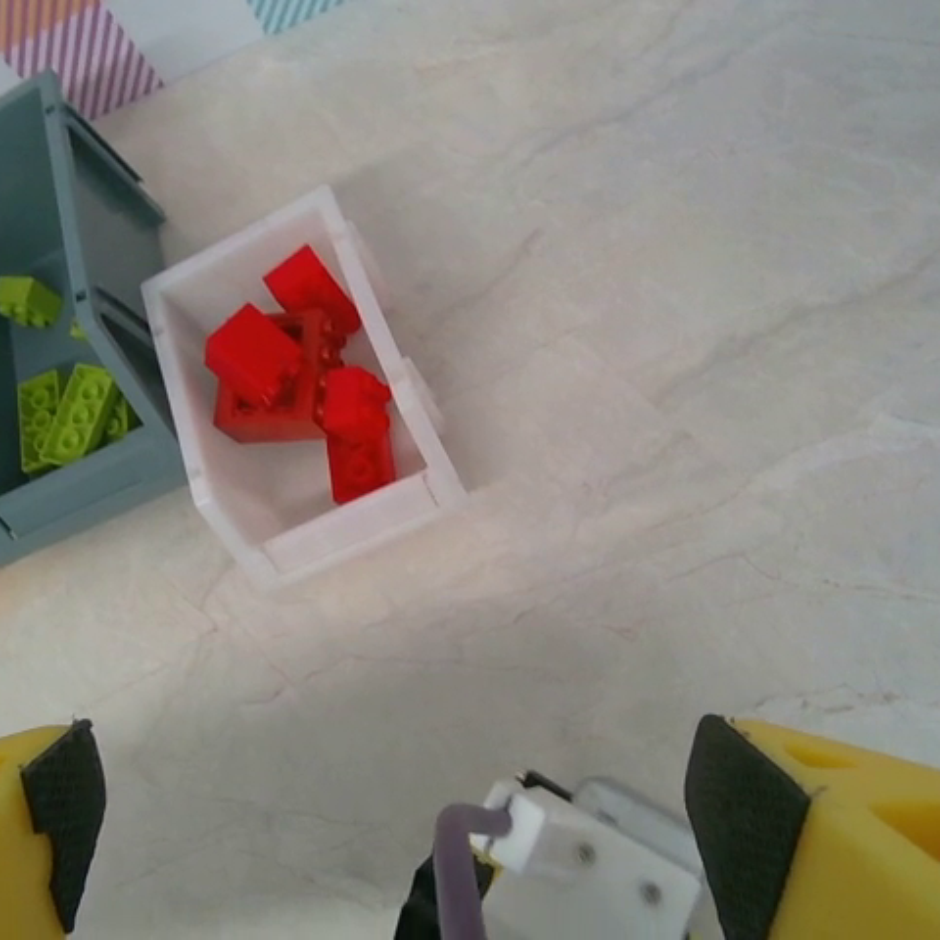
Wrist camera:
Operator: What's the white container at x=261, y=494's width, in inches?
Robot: Around 4.7in, I'd say.
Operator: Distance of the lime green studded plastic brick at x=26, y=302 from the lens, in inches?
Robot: 20.6in.
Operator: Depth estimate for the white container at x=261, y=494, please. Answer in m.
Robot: About 0.444m.
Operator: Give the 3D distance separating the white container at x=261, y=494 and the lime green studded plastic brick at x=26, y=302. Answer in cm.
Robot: Straight line: 22.9cm.
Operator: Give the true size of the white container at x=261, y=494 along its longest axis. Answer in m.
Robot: Roughly 0.184m.
